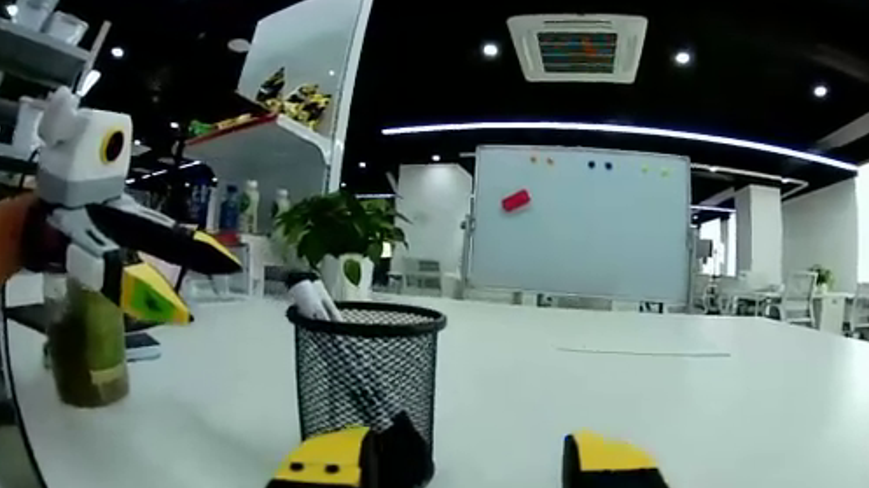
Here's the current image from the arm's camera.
is the whiteboard thinner than 1000mm across
Answer yes or no. Answer: Yes.
Find which of the whiteboard and the white marker lies farther from the camera. Answer: The whiteboard.
What's the range from the camera to the pen holder? In millimetres, please. Answer: 157mm.
